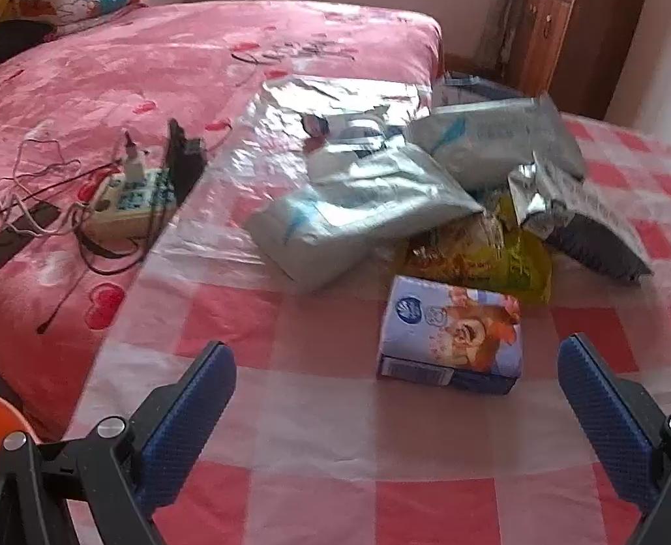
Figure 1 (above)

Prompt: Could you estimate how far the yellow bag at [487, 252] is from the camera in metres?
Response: 0.229

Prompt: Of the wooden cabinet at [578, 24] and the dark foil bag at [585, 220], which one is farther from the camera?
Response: wooden cabinet

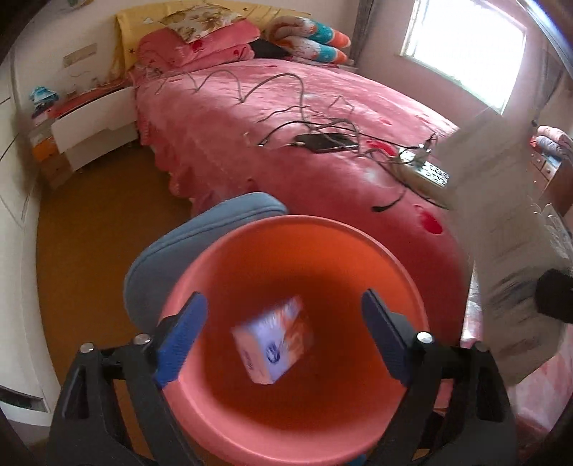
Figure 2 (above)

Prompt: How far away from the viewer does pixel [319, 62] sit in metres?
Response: 1.441

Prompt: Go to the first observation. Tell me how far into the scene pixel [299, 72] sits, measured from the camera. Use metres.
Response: 0.745

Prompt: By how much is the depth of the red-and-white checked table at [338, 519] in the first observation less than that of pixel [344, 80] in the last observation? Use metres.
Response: 0.842

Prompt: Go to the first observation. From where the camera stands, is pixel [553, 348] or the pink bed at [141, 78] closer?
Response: pixel [553, 348]

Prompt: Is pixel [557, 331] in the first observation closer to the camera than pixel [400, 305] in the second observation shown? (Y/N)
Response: N

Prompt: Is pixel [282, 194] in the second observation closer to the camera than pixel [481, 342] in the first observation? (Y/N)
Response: N

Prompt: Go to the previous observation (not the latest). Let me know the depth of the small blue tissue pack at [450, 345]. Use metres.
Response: 0.189

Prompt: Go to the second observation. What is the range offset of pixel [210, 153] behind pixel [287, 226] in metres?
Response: 0.246

